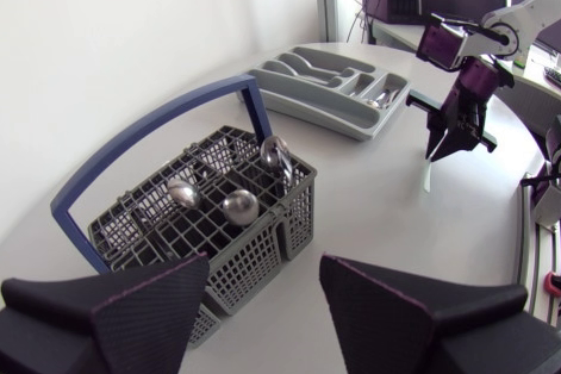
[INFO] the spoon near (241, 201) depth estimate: 20.4 cm.
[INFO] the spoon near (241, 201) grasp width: 2.7 cm.
